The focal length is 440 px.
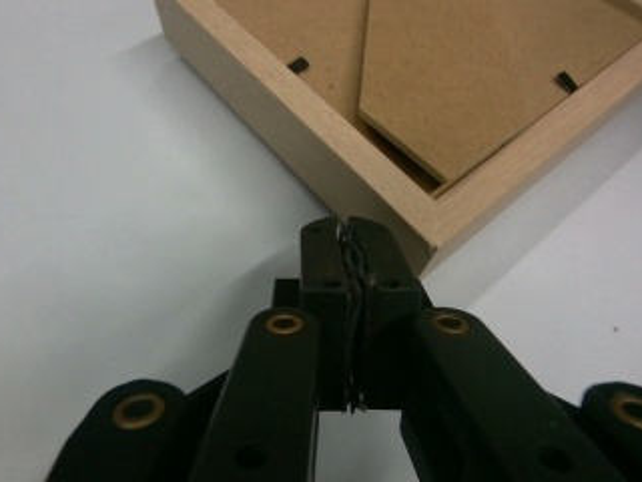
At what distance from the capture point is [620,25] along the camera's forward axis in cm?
13.6

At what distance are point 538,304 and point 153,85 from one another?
5.62 inches

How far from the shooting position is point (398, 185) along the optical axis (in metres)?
0.101

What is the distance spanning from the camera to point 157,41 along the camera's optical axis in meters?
0.161

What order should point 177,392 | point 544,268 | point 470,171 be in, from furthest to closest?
point 544,268 > point 470,171 > point 177,392

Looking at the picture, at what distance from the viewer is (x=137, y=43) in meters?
0.160

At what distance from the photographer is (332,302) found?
0.243ft

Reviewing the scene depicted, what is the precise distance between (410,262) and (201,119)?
0.091 metres

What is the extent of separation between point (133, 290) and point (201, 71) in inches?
3.04

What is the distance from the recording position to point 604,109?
0.384 feet

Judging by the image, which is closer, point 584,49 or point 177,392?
point 177,392

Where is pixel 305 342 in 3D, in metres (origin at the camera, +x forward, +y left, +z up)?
(0.066, 0.002, -0.015)

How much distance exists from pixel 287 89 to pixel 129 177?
58mm

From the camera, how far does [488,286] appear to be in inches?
4.90

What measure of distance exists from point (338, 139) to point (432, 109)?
2.6 cm

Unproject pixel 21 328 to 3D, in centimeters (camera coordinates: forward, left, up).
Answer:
(11.0, 7.9, -2.3)

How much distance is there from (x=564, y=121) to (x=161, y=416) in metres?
0.115

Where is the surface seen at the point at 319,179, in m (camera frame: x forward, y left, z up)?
(0.121, 0.000, 0.017)

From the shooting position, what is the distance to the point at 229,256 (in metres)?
0.124

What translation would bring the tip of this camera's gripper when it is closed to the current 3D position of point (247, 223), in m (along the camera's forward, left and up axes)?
(0.017, 0.026, 0.007)

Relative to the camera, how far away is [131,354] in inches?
4.30

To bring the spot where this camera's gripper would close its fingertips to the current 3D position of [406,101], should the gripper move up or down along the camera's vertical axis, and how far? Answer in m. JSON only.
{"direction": "up", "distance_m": 0.038}

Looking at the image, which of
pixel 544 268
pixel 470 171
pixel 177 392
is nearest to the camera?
pixel 177 392

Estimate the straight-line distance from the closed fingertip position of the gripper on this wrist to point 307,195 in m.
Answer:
0.029

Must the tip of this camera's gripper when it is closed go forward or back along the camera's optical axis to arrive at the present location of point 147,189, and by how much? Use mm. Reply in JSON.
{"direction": "forward", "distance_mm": 20}

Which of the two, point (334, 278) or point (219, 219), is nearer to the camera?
point (334, 278)

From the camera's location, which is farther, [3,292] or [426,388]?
[3,292]
